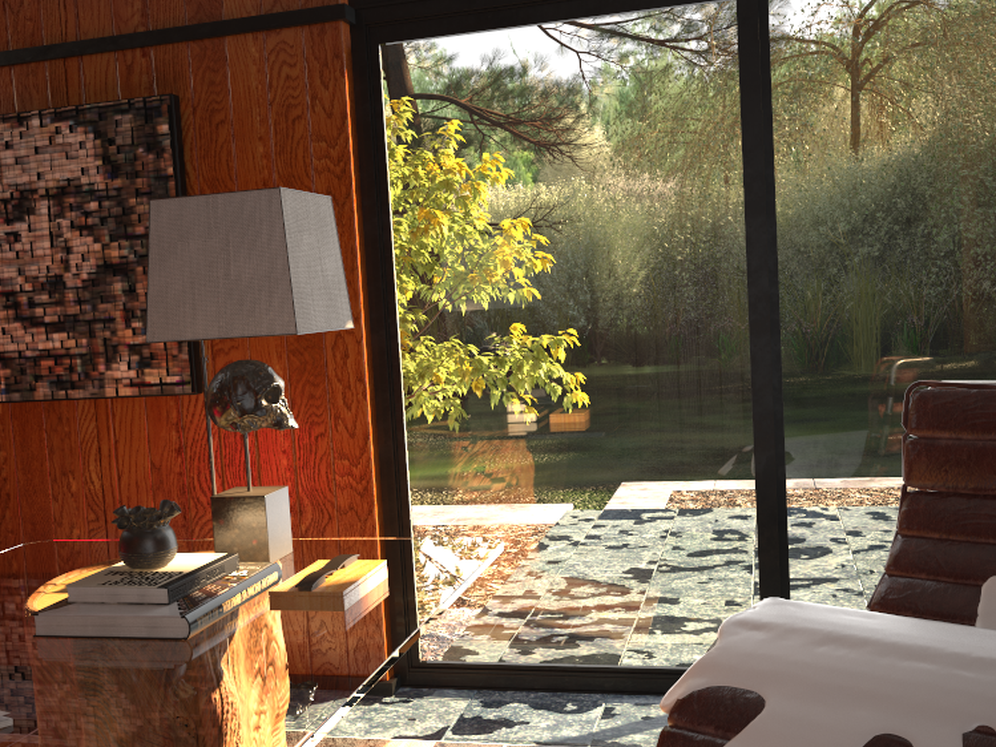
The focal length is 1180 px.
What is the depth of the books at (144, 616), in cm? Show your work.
Endpoints: (36, 635), (280, 581)
True size ~ 43.5 cm
Apparent size = sqrt((280 - 36)**2 + (635 - 581)**2) = 250 px
Depth = focal length * true size / apparent size = 1180 * 43.5 / 250 = 205.3 cm
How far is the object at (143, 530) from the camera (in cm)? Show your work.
Endpoints: (163, 499), (163, 567)
True size ~ 11.8 cm
Apparent size = 567 - 499 = 68 px
Depth = focal length * true size / apparent size = 1180 * 11.8 / 68 = 204.8 cm
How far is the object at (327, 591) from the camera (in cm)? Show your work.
Endpoints: (274, 586), (385, 582)
True size ~ 19.6 cm
Apparent size = sqrt((385 - 274)**2 + (586 - 582)**2) = 111 px
Depth = focal length * true size / apparent size = 1180 * 19.6 / 111 = 208.4 cm
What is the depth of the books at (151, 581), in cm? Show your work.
Endpoints: (66, 592), (239, 564)
True size ~ 30.5 cm
Apparent size = sqrt((239 - 66)**2 + (592 - 564)**2) = 175 px
Depth = focal length * true size / apparent size = 1180 * 30.5 / 175 = 205.7 cm
